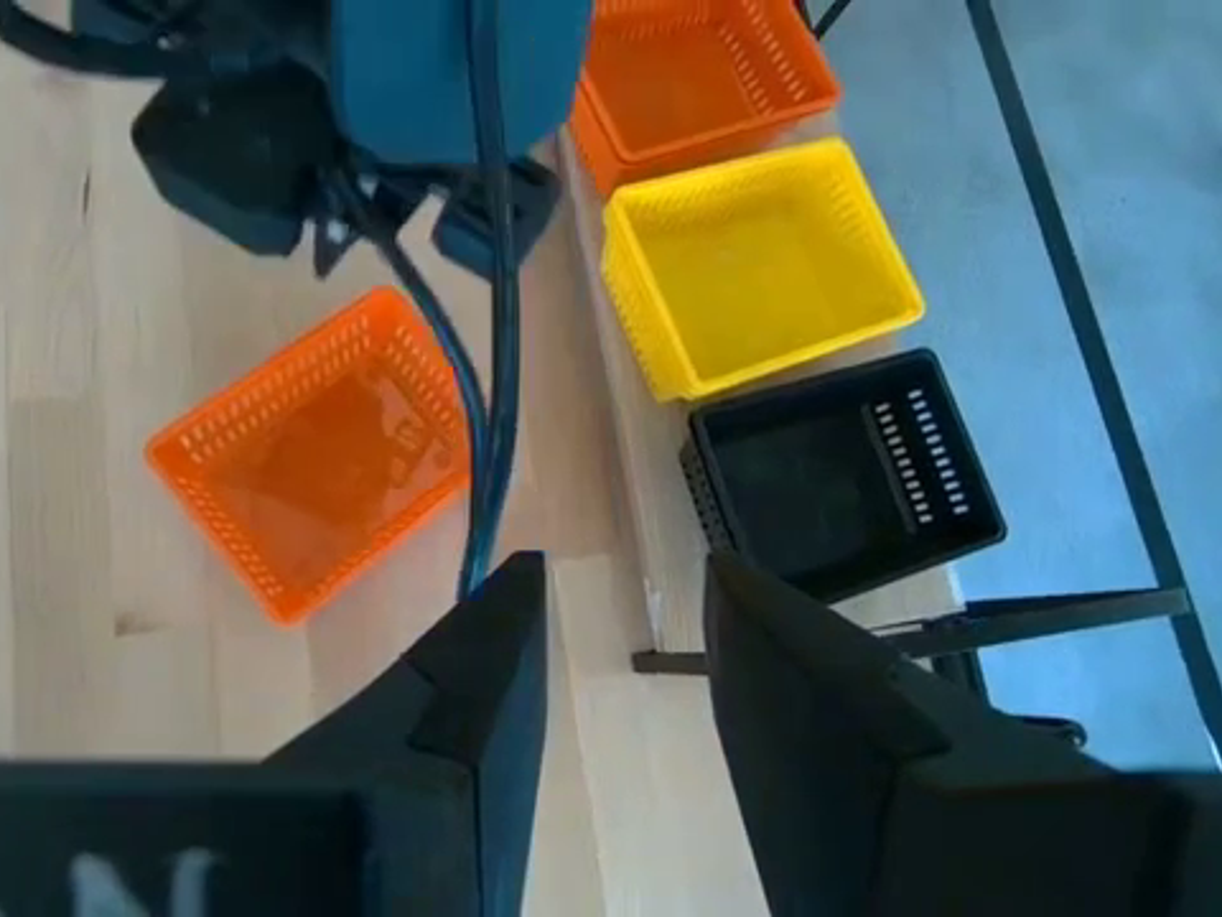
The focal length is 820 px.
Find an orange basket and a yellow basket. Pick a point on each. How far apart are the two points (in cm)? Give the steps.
Orange basket: at (316, 459), depth ≈ 46.9 cm
Yellow basket: at (757, 278), depth ≈ 49.7 cm
Offset in the image plane ≈ 28.1 cm
Depth offset = 49.7 - 46.9 = 2.8 cm
Total distance = √(offset in the image plane² + depth offset²) = √(28.1² + 2.8²) = 28.2 cm
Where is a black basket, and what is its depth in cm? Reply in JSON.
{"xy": [836, 482], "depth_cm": 49.1}
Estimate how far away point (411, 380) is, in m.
0.49
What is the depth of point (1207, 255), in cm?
185.1
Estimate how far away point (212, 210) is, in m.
0.25
